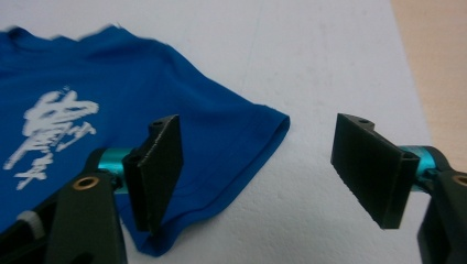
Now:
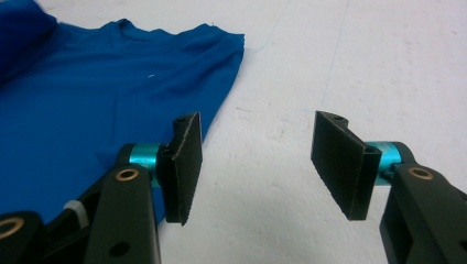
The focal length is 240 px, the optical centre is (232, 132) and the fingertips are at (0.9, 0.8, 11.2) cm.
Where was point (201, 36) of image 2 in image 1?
[107, 41]
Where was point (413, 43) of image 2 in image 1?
[328, 26]
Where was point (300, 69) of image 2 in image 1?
[216, 66]
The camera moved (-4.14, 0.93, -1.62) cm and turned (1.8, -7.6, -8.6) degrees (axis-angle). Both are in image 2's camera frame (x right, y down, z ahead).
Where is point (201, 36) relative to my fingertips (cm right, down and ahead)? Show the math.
In image 1: (107, 41)
Lens distortion: small
Without the rotation = (107, 41) rotated by (-1.8, 7.6, 8.6) degrees = (159, 40)
Parallax in x = 159 - 201 = -42 px
Pixels from centre = 159 - 232 = -73 px
Depth = (focal length × move right - pixels from centre × move ahead) / parallax = (240 × (-4.14) - (-73) × (-1.62)) / (-42) = (-993.6 - 118.26) / (-42) = -1111.86 / (-42) = 26.5 cm
Right of the camera = (x - centre x) × depth / focal length = (201 - 232) × 26.5 / 240 = -3.4 cm
Down from the camera = (y - centre y) × depth / focal length = (36 - 132) × 26.5 / 240 = -10.6 cm
Offset = (right, down, depth) - fingertips = (-3.4, -10.6, 26.5) - (0.9, 0.8, 11.2) = (-4.3, -11.4, 15.3) cm
Would the fingertips close on that exact spot? no
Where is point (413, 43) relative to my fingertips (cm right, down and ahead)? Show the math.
In image 1: (328, 26)
Lens distortion: small
Without the rotation = (328, 26) rotated by (-1.8, 7.6, 8.6) degrees = (381, 47)
Parallax in x = 381 - 413 = -32 px
Pixels from centre = 381 - 232 = 149 px
Depth = (focal length × move right - pixels from centre × move ahead) / parallax = (240 × (-4.14) - 149 × (-1.62)) / (-32) = (-993.6 - (-241.38)) / (-32) = -752.22 / (-32) = 23.5 cm
Right of the camera ≈ 18.0 cm
Down from the camera ≈ -8.9 cm
Offset = (right, down, depth) - fingertips = (18.0, -8.9, 23.5) - (0.9, 0.8, 11.2) = (17.1, -9.7, 12.3) cm
Would the fingertips close on that exact spot? no
